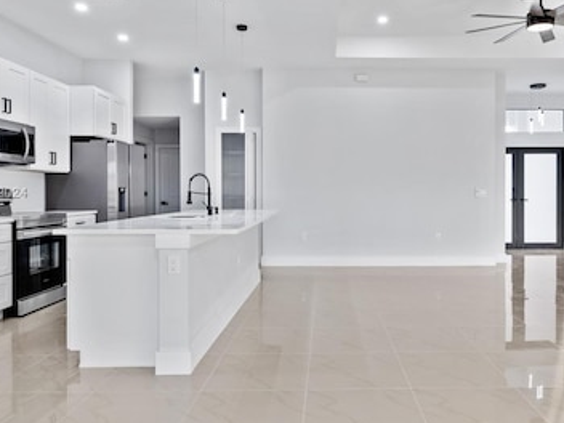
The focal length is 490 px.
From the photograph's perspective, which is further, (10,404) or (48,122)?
(48,122)

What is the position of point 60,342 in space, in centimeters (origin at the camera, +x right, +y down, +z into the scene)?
(-164, 97, 393)

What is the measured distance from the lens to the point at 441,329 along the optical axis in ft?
12.9

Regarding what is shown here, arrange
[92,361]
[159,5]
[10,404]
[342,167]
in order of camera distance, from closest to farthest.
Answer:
[10,404] < [92,361] < [159,5] < [342,167]

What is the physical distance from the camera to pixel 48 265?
5141 millimetres

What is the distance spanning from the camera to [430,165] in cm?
703

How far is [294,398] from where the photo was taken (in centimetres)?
273

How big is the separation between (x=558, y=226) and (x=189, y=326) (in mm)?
8246

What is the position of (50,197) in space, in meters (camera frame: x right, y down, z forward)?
(-2.71, -0.18, 6.14)

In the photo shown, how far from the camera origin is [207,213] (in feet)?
15.7

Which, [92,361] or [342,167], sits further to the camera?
[342,167]

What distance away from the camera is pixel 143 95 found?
25.7 feet

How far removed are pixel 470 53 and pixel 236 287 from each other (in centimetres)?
438

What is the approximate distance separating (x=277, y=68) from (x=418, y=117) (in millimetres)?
2185

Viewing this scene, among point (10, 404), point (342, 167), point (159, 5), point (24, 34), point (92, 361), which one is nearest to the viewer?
point (10, 404)

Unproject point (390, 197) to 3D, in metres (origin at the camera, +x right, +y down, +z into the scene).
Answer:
(1.63, -0.21, 7.11)

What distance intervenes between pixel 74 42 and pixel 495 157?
5904 millimetres

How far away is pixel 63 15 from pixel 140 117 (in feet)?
9.39

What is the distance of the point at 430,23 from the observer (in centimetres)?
577

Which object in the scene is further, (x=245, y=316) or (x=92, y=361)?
(x=245, y=316)

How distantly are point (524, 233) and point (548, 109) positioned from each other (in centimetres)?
242

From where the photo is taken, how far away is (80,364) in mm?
3348

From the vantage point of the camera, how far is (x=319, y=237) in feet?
23.6
